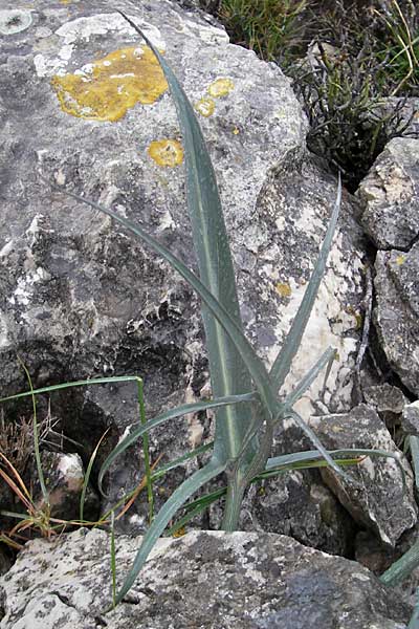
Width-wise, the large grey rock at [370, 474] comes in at 5.1 cm.
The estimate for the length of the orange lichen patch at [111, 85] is 8.1 cm.
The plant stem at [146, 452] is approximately 0.3 cm in width.
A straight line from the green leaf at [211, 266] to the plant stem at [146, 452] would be 11.1 cm long.
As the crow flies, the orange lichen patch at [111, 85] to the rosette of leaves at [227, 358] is 31.6 cm.
